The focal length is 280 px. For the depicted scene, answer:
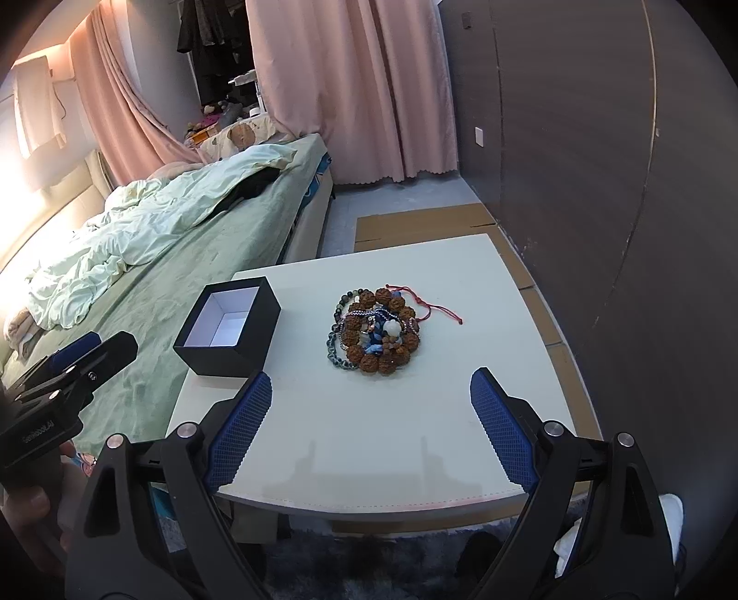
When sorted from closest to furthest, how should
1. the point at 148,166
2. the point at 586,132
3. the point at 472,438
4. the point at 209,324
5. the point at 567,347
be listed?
the point at 472,438 → the point at 209,324 → the point at 586,132 → the point at 567,347 → the point at 148,166

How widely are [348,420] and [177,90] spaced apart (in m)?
2.798

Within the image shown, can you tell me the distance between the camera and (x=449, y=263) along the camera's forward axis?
15.43 inches

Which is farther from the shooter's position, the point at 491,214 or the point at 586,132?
the point at 491,214

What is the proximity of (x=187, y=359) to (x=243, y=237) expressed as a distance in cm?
39.2

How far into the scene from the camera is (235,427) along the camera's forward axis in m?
0.075

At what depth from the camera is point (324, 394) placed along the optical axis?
28.1 cm

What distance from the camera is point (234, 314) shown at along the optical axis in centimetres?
39.7

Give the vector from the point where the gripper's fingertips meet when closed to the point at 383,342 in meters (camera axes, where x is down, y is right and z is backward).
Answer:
(0.009, 0.012, -0.148)

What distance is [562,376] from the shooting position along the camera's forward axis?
65.5 centimetres

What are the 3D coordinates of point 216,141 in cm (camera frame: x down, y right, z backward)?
(-107.2, -106.4, -154.2)

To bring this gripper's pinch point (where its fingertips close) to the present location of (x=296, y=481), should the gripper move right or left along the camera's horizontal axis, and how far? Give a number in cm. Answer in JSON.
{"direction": "left", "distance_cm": 6.8}

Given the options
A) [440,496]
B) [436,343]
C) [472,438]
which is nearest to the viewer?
[440,496]

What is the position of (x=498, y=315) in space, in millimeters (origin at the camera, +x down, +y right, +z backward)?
(23, 150, -307)

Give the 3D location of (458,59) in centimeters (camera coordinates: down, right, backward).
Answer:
(-124.9, 47.0, -105.7)

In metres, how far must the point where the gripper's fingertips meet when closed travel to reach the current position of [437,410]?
0.149

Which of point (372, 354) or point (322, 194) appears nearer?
point (372, 354)

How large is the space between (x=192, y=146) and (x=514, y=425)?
7.460 ft

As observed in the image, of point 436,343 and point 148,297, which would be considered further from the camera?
point 148,297

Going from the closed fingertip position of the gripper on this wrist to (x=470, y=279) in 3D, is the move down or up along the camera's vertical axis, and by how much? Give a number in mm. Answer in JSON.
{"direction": "up", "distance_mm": 59}

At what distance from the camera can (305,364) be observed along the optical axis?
1.031ft

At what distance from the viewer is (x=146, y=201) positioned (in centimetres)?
101.0

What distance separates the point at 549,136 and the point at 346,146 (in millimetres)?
1206

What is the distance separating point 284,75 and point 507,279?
1583 mm

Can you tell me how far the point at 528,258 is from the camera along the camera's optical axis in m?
0.958

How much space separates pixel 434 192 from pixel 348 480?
1.634 metres

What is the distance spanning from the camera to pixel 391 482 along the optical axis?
7.94 inches
